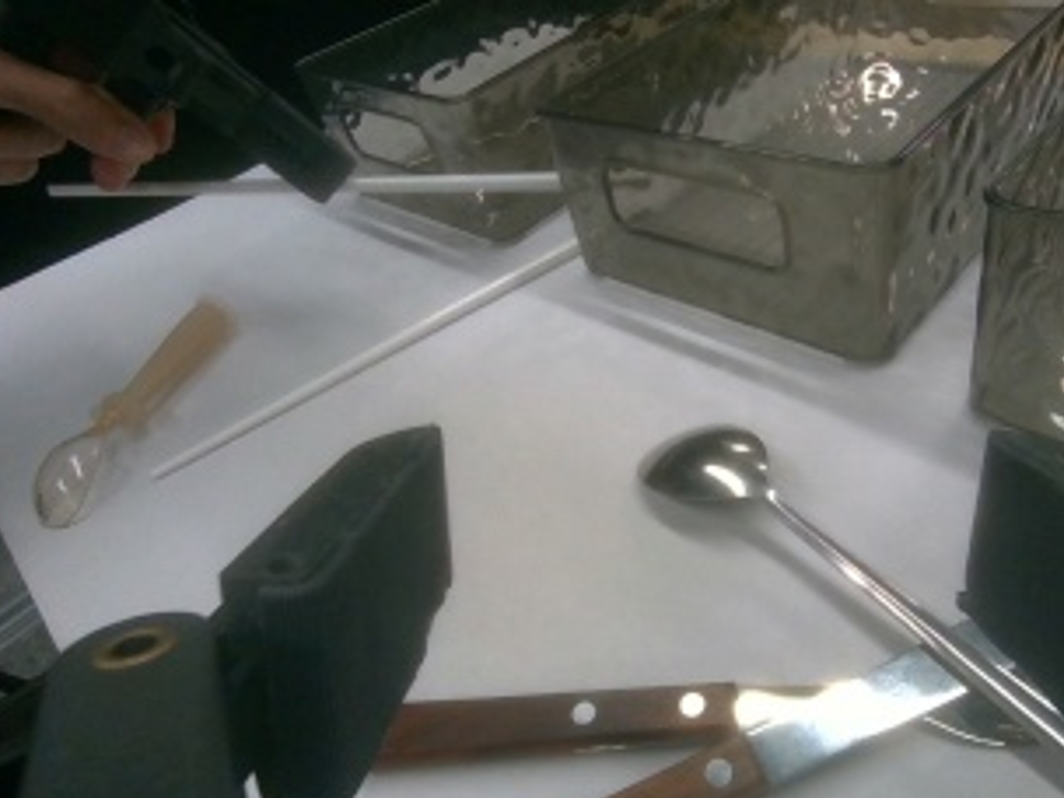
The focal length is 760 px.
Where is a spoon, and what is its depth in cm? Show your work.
Pixel: (64, 481)
Edge pixels: (40, 516), (213, 304)
Apparent span = √((213 − 40)² + (516 − 304)²) = 274 px
Physical span ≈ 12.3 cm
Depth = focal length × physical span / apparent span = 760 × 12.3 / 274 = 34.1 cm
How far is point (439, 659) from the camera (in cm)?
21.6
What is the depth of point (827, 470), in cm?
24.0
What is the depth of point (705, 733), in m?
0.180
